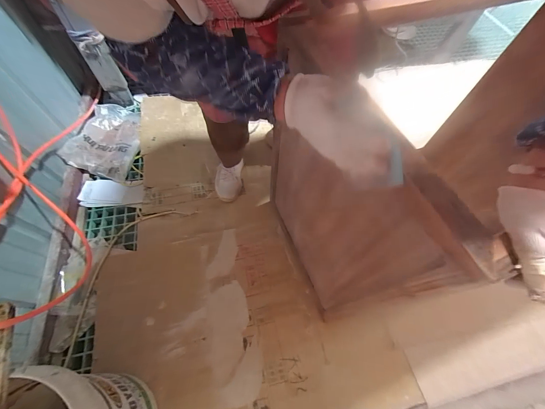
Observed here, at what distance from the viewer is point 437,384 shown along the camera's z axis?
0.677 m

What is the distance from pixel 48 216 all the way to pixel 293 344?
89.5 cm

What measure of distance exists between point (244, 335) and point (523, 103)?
3.510 feet

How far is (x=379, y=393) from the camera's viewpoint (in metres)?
0.666

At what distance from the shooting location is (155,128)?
1.100 m

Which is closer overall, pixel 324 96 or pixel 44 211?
pixel 324 96

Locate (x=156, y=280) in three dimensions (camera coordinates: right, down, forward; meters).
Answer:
(-0.382, 0.251, 0.798)

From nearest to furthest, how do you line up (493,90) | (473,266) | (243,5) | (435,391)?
(473,266) < (243,5) < (435,391) < (493,90)

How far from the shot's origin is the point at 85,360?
667 millimetres

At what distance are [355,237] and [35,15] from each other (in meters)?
1.396

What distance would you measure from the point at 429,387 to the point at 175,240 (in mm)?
906

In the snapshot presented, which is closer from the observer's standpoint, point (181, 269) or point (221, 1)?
point (221, 1)

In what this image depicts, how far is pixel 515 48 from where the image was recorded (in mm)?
712

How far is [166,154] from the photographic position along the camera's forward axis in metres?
1.041

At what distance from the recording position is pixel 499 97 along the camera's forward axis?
771 millimetres

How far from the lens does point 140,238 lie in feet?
2.828

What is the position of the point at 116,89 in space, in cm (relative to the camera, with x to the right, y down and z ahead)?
(-72.5, -53.5, 112.7)

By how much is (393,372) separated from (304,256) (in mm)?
407

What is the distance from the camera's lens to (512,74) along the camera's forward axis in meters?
0.731

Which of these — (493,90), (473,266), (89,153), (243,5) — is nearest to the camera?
(473,266)

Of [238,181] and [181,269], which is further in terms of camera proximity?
[238,181]

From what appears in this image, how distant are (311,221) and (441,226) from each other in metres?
0.383

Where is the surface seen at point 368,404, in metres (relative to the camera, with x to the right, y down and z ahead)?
(0.258, 0.537, 0.654)
